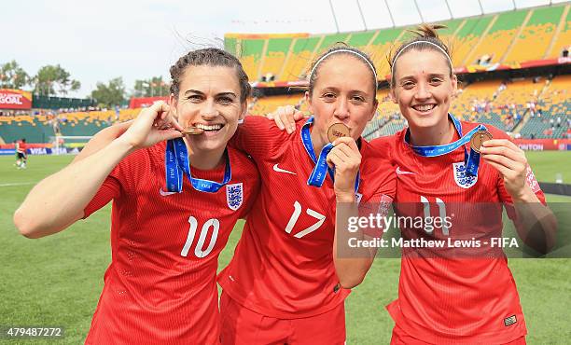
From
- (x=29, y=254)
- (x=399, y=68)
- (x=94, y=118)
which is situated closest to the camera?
(x=399, y=68)

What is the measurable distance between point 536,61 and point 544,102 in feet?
14.0

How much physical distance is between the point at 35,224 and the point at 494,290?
2.23 m

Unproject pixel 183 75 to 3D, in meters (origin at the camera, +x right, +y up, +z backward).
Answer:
(-0.52, 0.49, -2.27)

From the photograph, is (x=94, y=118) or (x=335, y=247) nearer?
(x=335, y=247)

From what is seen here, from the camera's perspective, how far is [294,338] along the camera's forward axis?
2.55 m

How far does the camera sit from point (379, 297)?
4836 mm

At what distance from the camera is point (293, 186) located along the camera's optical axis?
2.55m

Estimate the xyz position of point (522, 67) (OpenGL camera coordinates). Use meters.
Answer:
(19.60, 8.70, -36.91)

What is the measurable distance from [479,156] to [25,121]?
4980 centimetres

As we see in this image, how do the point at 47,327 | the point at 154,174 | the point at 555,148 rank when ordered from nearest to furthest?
the point at 154,174 → the point at 47,327 → the point at 555,148

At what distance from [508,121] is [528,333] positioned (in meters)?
33.6

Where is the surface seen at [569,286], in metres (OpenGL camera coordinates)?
(3.22, -1.30, -5.05)

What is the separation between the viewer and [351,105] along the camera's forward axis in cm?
227

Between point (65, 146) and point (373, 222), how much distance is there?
1591 inches

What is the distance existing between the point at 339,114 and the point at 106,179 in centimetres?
114

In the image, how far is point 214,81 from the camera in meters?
2.20

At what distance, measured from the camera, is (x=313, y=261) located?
103 inches

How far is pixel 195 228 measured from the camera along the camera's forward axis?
2254 mm

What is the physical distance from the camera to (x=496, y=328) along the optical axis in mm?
2350

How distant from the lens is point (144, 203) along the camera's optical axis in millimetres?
2121

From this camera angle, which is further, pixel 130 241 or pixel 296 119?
pixel 296 119
